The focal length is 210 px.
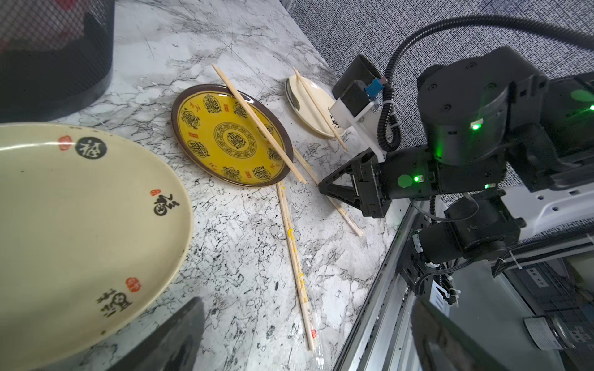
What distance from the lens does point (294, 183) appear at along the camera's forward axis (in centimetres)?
29.3

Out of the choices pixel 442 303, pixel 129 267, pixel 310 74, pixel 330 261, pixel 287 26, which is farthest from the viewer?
pixel 287 26

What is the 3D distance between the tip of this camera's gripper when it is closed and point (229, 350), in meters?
0.111

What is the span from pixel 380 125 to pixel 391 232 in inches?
8.89

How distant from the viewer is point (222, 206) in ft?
0.704

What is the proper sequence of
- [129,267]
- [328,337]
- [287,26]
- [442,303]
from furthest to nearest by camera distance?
[287,26] → [442,303] → [328,337] → [129,267]

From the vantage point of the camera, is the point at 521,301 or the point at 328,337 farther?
the point at 521,301

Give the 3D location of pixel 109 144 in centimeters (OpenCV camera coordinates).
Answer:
(-15.9, -3.4, 16.9)

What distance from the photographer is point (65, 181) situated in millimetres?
150

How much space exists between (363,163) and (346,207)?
11.2 cm

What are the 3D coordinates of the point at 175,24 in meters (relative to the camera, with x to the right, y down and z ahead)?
(-0.189, -0.227, 0.306)

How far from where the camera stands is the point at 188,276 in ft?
0.553

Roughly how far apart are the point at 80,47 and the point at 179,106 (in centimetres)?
7.6

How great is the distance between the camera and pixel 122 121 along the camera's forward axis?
19.7 centimetres

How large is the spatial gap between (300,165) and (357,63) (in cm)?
30.5

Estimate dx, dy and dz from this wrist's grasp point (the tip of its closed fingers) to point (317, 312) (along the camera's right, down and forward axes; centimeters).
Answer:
(1.5, 7.2, 12.5)

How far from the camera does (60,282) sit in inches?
4.98

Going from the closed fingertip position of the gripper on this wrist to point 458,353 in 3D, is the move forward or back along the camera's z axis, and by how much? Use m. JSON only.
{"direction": "back", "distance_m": 0.037}

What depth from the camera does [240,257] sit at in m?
0.200

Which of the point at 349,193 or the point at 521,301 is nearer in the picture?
the point at 349,193

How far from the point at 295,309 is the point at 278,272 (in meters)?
0.037

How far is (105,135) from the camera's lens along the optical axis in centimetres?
16.7

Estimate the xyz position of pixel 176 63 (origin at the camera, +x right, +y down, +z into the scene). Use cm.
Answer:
(-16.7, -15.4, 27.1)

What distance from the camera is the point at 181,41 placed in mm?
295

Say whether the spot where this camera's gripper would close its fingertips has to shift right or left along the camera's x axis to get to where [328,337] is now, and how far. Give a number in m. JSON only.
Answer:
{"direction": "right", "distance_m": 0.025}

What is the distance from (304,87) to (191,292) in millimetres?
370

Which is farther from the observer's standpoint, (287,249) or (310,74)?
(310,74)
